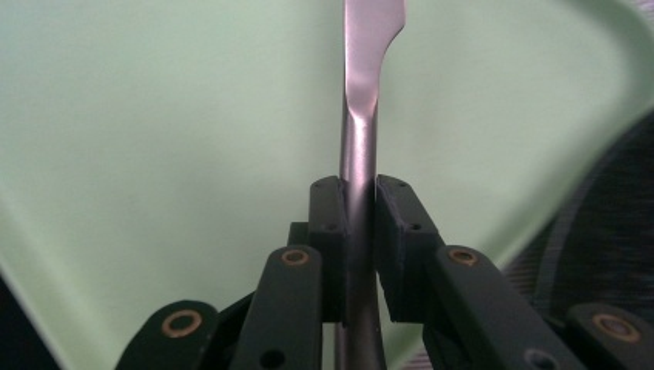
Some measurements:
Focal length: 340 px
If you stretched a string from point (482, 285) straight to point (341, 90), how long would it be (millimetres)? Number only.
Answer: 116
What is the distance between point (278, 195) and point (515, 171), measured point to point (millimetres)? Number only.
Answer: 102
how far away is point (246, 79) from the camera in this shot
Measure in millimetres. Number only.
Answer: 163
